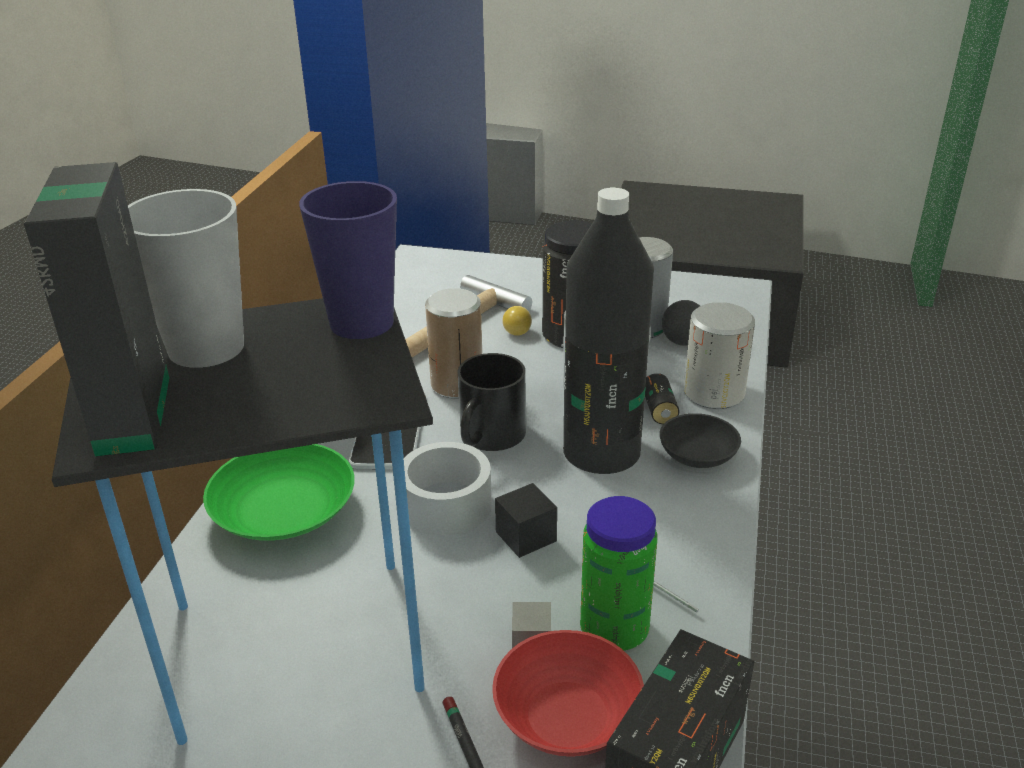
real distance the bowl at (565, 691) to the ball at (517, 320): 58.9 centimeters
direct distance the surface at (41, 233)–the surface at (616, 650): 55.0 centimeters
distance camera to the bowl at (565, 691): 85.3 centimeters
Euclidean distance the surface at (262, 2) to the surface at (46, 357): 323.7 centimeters
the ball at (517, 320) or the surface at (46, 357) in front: the surface at (46, 357)
